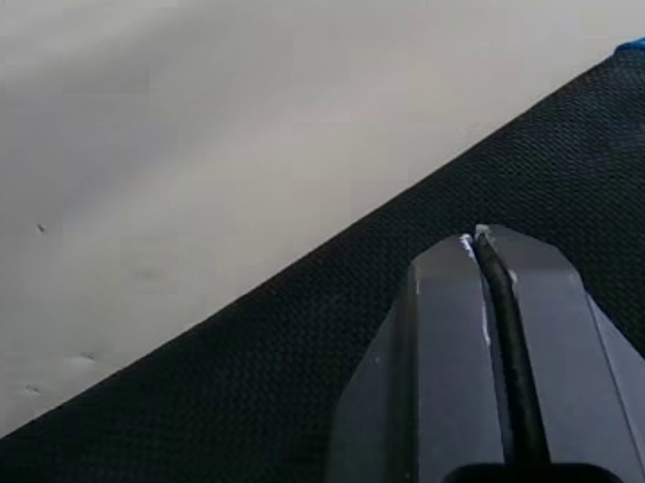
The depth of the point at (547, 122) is 5.1 in.
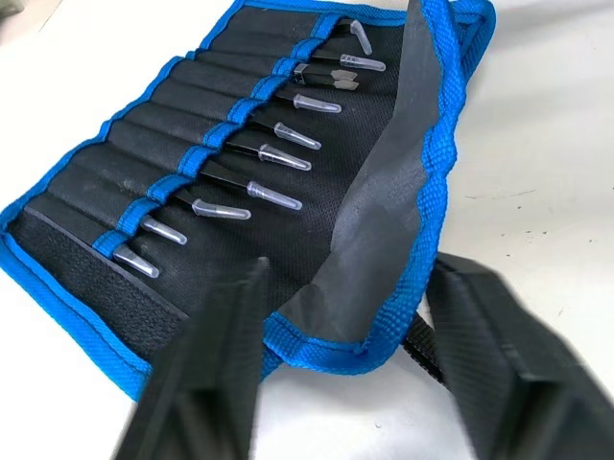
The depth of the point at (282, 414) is 4.4 in.
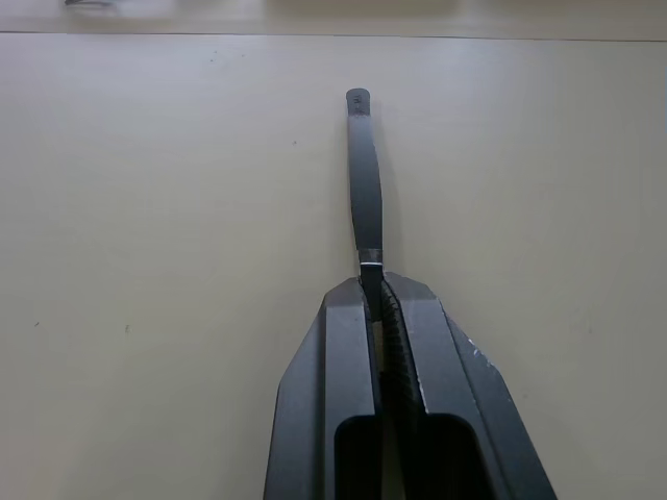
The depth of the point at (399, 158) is 5.2 in.
